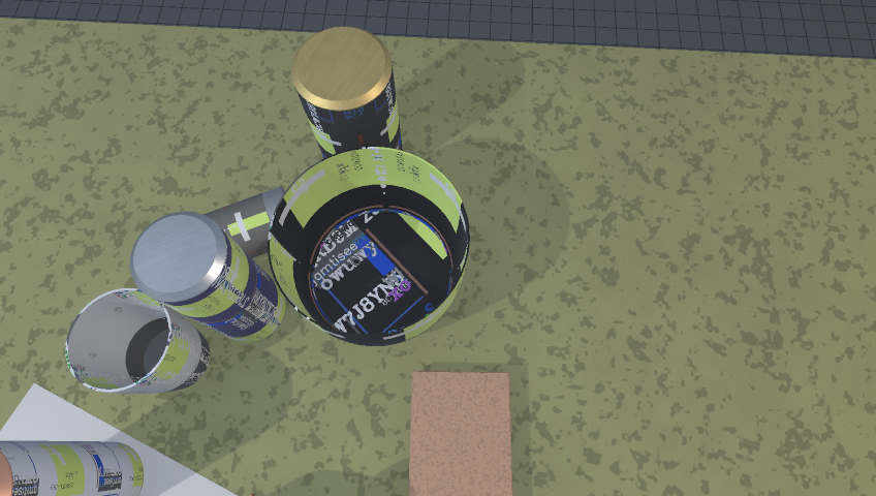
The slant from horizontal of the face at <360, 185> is 83°.
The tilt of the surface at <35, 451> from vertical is 0°.
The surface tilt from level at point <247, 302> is 90°.
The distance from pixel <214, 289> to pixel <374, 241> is 15.3 cm.
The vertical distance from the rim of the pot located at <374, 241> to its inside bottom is 8.4 cm.
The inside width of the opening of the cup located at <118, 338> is 6.1 cm.
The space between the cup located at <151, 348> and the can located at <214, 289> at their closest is 0.6 cm.
